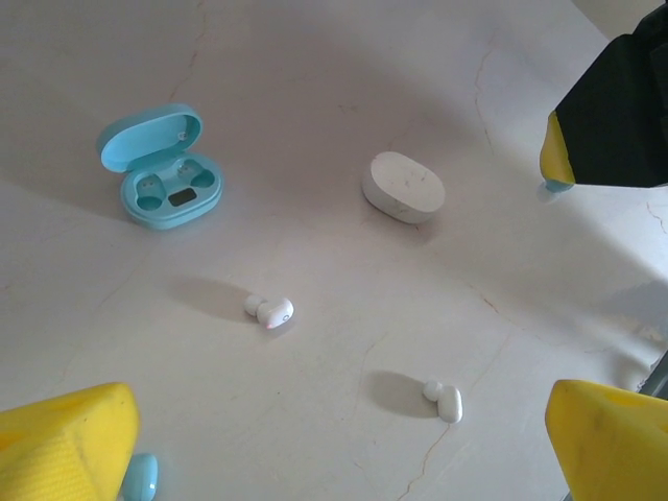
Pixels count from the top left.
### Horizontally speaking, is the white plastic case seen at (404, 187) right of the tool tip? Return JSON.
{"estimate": true}

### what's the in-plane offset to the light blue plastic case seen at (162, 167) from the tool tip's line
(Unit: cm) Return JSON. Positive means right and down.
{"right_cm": -10.5, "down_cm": -1.1}

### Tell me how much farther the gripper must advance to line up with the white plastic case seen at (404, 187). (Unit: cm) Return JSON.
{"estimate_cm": 20.5}

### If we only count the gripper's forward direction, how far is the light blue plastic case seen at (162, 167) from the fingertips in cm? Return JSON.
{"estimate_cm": 17.1}

